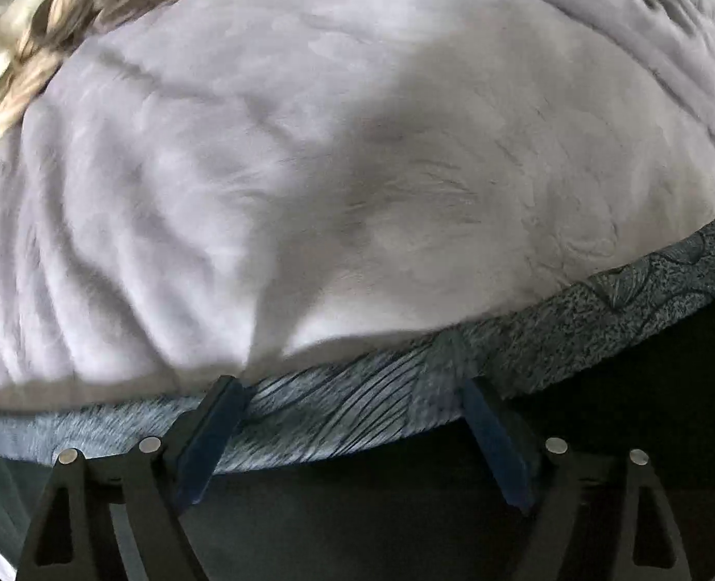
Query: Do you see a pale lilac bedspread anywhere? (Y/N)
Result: Y
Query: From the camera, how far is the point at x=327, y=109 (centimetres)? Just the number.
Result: 12.9
